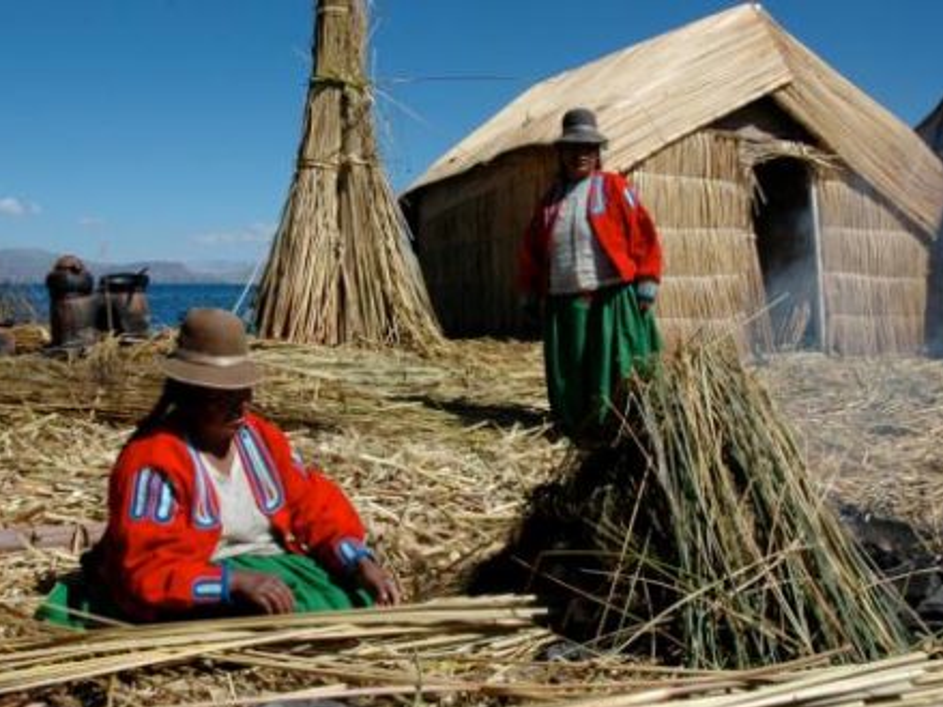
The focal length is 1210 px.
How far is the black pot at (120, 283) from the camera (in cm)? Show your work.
Endpoints: (98, 283), (149, 281)
Real size ≈ 29.5 cm
Size in pixels = √((149 - 98)² + (283 - 281)²) = 51 px
Distance = focal length × real size / size in pixels = 1210 × 29.5 / 51 = 699.9 cm
